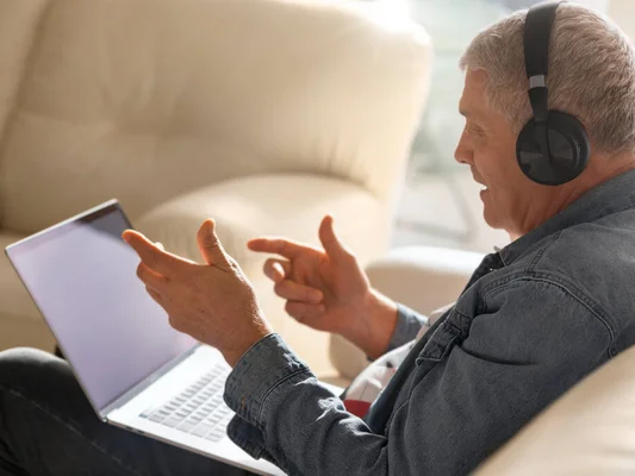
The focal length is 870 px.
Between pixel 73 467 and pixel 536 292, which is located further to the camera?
pixel 73 467

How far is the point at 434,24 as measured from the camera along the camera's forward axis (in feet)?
9.04

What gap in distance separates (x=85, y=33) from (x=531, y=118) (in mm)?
1676

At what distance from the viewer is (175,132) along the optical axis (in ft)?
7.28

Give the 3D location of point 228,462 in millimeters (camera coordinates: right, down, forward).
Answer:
(-114, 287, 1112)

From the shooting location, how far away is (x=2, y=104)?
2.39 m

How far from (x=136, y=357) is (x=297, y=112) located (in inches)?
38.8

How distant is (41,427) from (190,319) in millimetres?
316

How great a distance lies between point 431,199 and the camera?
290 cm

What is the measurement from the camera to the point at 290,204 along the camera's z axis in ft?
6.16

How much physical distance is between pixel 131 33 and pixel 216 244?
1.35 m

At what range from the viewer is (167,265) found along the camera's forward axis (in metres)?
1.08

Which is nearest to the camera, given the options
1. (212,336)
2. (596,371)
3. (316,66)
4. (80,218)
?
(596,371)

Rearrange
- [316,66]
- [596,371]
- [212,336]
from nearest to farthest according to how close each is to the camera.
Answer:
[596,371], [212,336], [316,66]

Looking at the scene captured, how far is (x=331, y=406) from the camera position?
97 cm

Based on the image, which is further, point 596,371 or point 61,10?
point 61,10

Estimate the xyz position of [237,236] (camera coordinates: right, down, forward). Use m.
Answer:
(-0.15, 0.00, 1.69)

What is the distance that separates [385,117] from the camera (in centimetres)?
210

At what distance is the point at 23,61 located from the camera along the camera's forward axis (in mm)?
2401

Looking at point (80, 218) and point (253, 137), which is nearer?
point (80, 218)

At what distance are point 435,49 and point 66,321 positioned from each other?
6.15 feet

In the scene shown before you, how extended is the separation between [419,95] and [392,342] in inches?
36.9

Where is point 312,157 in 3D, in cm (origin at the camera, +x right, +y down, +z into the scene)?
(-1, -19, 212)
